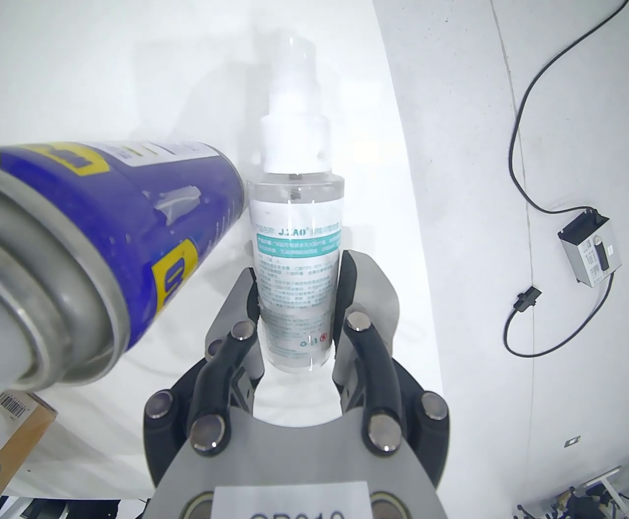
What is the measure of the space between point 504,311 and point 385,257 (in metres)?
0.99

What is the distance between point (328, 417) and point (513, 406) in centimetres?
138.1

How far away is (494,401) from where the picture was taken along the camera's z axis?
102.0cm

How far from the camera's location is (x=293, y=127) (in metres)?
0.08

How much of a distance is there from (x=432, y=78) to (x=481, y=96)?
140mm

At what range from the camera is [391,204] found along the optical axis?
0.396 ft

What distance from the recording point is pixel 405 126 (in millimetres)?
592

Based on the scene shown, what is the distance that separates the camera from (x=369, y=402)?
6.3 centimetres

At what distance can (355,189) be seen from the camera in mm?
117

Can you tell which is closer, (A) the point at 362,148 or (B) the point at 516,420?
(A) the point at 362,148

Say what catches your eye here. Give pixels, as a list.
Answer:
- blue spray can (123, 237)
- small grey power box (588, 250)
- clear spray bottle (295, 221)

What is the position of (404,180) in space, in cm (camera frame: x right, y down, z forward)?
(4.8, -3.7, 11.5)

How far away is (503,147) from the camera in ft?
2.00

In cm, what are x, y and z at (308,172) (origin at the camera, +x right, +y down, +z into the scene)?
(0.1, -3.0, 8.6)

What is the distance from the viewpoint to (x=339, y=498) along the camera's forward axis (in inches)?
1.81

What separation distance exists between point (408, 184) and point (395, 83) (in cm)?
60.1

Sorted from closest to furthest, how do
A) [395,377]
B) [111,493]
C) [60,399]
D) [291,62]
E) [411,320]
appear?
[395,377], [291,62], [411,320], [60,399], [111,493]

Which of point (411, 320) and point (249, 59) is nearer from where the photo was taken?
point (249, 59)
